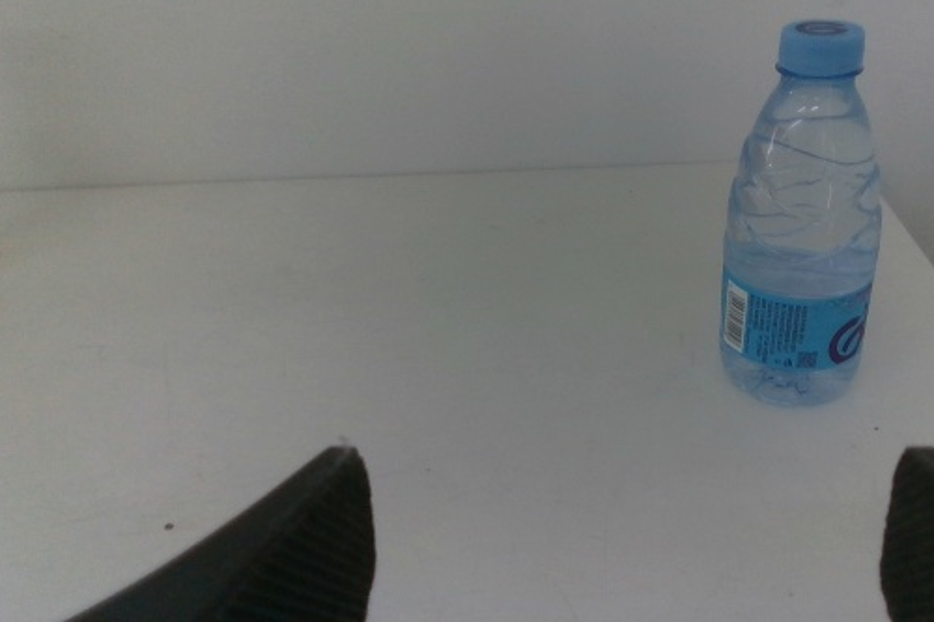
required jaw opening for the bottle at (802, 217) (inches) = 2.5
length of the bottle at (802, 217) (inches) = 6.7
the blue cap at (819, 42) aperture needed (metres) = 0.030
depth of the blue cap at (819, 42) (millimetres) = 309
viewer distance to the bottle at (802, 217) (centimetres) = 34.3
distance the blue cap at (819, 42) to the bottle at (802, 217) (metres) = 0.070
